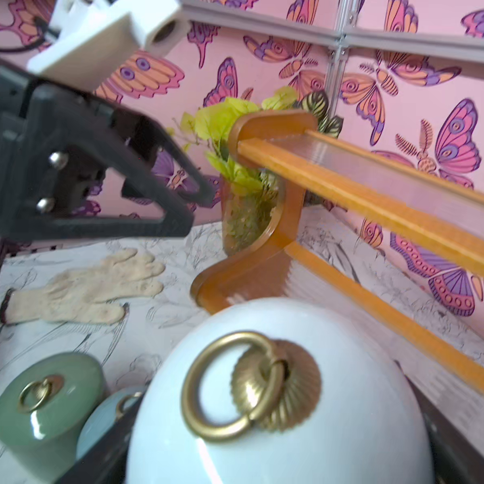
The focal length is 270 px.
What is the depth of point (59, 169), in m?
0.121
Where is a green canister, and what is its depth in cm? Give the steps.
Pixel: (46, 404)
Opposite edges: (5, 390), (82, 425)
Span in pixels = √((82 - 5)² + (425 - 390)²) = 85 px
True span ≈ 7.6 cm
Distance from the camera = focal length × true span / span in pixels = 270 × 7.6 / 85 = 24.1 cm
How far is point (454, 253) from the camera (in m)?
0.133
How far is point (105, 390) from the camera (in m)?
0.267
